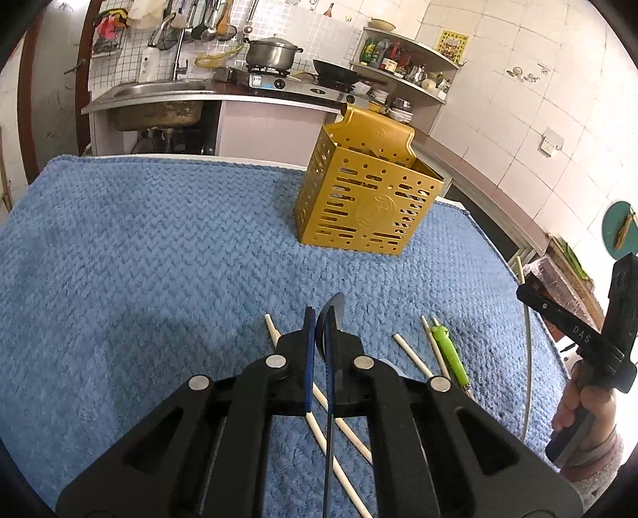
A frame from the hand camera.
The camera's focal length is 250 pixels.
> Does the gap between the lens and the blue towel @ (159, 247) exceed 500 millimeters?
nope
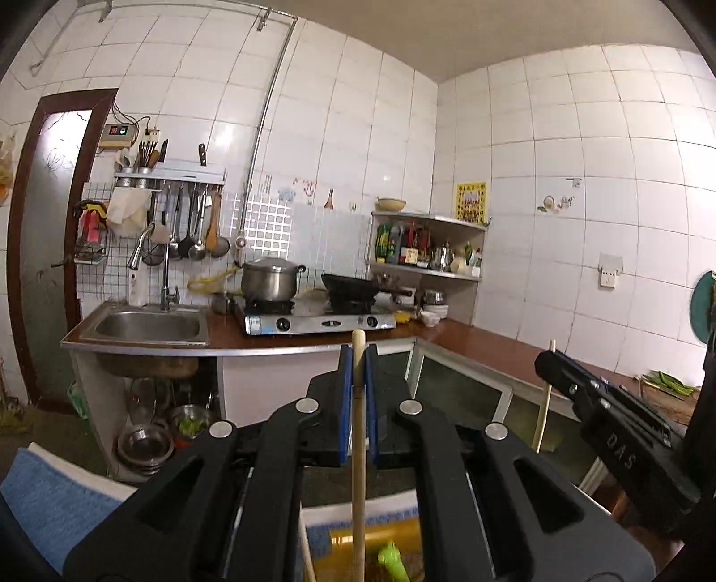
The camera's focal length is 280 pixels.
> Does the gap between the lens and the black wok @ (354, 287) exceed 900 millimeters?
yep
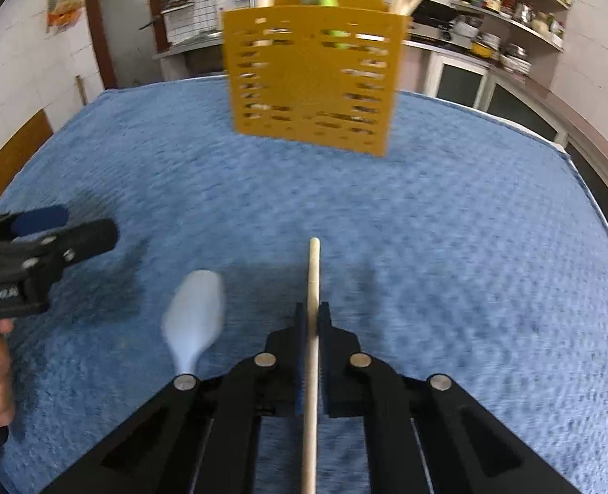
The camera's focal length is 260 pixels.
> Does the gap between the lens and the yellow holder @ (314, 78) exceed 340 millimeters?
nope
